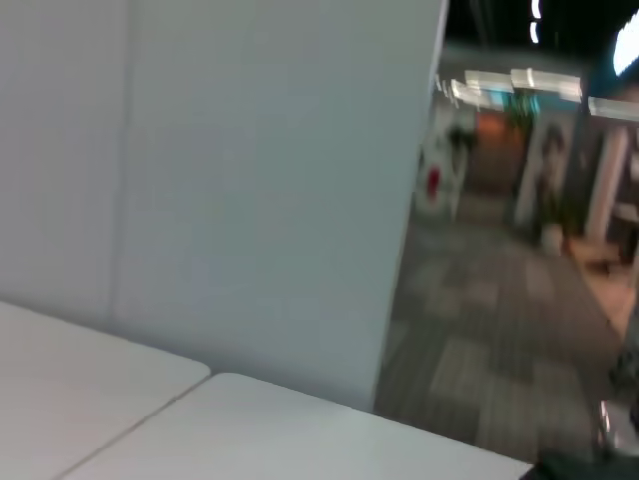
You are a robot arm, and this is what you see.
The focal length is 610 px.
Of the pair pixel (488, 279) and pixel (198, 41), the one farther out is pixel (488, 279).
The image puts pixel (502, 404) at a depth of 2.50 m.
Relative to the camera, pixel (141, 106) sits at a depth of 0.80 m.
The estimated depth of pixel (533, 383) from the camera is 2.78 m.
Checking pixel (541, 226) against pixel (459, 337), the farther from the camera turns out to be pixel (541, 226).
As the crow flies, pixel (502, 404) to pixel (533, 383) is 0.36 m.
